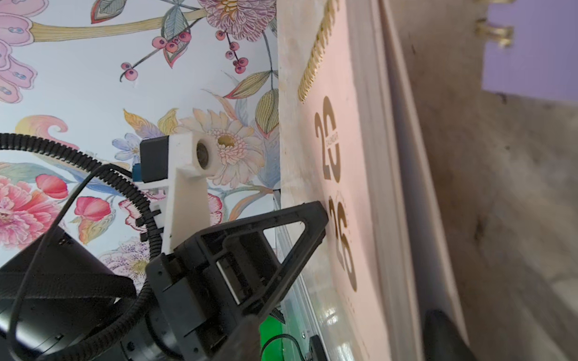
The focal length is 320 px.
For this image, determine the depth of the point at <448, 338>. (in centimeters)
Approximately 7.7 cm.

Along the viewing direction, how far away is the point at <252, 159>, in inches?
Around 20.0 in.

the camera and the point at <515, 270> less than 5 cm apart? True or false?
False

